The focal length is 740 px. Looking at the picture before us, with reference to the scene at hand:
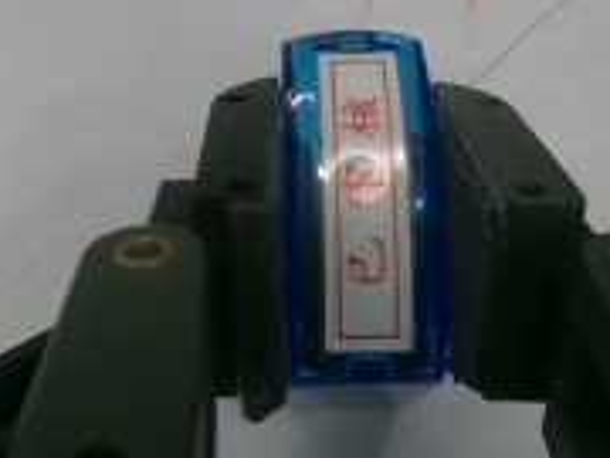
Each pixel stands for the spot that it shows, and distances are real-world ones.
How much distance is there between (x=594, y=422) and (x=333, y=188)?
0.037 meters

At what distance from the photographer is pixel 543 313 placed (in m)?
0.086

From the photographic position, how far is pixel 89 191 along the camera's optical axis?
149mm

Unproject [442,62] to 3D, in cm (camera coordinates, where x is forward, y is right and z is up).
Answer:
(15.6, 2.9, 3.5)

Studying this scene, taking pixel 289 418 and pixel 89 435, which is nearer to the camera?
pixel 89 435

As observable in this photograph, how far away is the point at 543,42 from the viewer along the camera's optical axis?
15.7 cm

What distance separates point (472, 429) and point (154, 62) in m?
0.098

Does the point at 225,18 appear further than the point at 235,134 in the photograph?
Yes

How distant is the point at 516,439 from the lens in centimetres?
13.5

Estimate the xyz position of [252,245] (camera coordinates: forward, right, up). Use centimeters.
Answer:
(8.2, -0.6, -0.2)

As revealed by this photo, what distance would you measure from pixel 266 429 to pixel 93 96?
3.03 inches

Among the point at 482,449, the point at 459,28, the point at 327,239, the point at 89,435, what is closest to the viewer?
the point at 89,435

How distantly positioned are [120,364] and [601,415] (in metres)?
0.049

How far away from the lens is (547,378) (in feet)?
0.285

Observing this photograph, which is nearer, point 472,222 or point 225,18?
point 472,222

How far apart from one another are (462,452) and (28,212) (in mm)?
96

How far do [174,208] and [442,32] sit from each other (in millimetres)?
90

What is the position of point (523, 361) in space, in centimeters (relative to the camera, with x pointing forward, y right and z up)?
(8.9, 2.6, -1.6)

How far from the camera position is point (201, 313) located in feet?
0.227

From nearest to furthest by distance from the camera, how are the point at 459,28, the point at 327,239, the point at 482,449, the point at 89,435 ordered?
the point at 89,435
the point at 327,239
the point at 482,449
the point at 459,28

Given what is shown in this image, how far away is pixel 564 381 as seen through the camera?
3.21 inches

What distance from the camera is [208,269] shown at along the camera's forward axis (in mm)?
77

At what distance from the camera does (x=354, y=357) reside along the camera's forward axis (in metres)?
0.081
